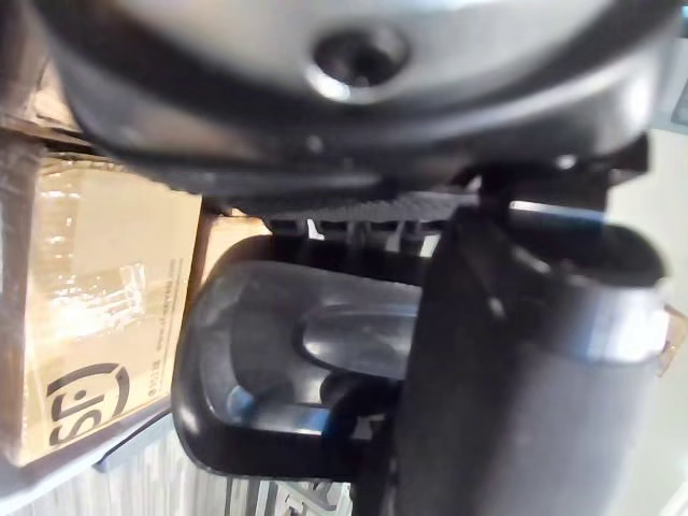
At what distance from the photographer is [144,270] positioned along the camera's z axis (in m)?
0.33

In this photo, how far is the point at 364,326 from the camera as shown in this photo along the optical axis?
111mm

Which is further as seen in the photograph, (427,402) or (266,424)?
(266,424)

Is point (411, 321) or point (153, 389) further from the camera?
point (153, 389)

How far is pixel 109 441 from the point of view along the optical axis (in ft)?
1.19

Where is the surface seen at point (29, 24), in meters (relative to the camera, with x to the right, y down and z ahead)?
(-0.203, -0.155, 0.186)

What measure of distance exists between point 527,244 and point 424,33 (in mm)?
31

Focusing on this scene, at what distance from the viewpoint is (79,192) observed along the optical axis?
255 millimetres

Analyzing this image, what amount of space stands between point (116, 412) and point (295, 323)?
37.2 cm

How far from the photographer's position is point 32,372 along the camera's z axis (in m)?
0.28

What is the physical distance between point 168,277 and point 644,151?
1.313 feet

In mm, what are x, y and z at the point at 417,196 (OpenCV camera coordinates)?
(11, -15, 61)

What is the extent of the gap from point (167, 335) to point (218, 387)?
308 mm

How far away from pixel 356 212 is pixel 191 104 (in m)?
0.04

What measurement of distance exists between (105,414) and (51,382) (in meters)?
0.08

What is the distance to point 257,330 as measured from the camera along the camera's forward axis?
11.7cm

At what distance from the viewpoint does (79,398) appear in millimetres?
317

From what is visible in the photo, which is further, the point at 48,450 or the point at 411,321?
the point at 48,450

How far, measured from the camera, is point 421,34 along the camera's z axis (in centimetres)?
3.9

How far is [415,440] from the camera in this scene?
6.9 cm

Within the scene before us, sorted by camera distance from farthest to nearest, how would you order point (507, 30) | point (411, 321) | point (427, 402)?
point (411, 321), point (427, 402), point (507, 30)

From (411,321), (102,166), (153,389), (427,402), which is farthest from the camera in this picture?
(153,389)

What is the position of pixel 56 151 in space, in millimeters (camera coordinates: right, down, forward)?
(-223, -91, 233)
